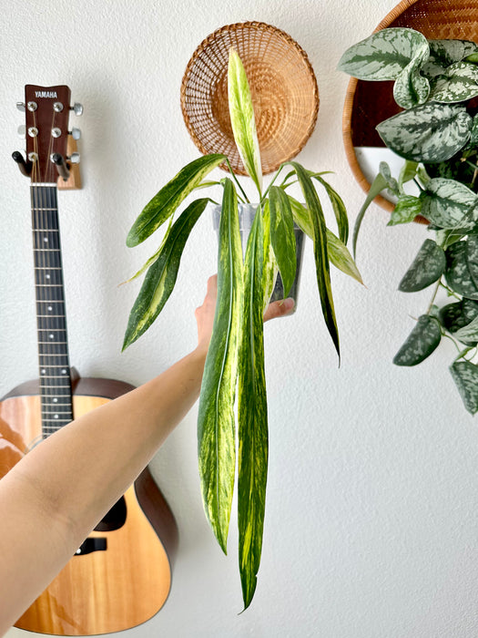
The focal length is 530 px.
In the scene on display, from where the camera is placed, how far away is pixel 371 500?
131 cm

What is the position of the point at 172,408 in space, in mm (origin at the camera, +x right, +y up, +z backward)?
(-96, -130, -763)

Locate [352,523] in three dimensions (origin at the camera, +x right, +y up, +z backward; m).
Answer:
(0.29, -0.51, -1.32)

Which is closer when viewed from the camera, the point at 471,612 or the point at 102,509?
the point at 102,509

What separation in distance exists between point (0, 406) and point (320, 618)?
3.19 ft

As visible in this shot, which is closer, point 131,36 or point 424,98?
point 424,98

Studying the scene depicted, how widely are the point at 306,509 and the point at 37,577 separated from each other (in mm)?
882

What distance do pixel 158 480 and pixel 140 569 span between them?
0.65 feet

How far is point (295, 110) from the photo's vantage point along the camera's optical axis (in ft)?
3.58

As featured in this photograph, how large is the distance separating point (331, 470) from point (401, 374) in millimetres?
295

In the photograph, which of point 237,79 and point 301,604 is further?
point 301,604

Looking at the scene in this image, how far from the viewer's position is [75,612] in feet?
4.03

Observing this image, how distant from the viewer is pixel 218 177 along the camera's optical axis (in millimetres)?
1168

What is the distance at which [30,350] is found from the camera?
129cm

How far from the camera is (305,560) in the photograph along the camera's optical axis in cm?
134

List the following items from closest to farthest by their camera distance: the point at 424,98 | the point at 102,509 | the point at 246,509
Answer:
the point at 246,509 → the point at 102,509 → the point at 424,98

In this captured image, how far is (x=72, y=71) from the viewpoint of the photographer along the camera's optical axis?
1163mm

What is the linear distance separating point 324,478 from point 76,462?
32.1 inches

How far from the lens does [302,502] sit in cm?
132

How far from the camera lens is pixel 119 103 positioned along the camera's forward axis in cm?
117

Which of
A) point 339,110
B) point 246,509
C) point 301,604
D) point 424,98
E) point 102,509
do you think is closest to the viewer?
point 246,509

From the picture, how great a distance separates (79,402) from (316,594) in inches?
31.1

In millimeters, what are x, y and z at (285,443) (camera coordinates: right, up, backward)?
(114, -304, -1287)
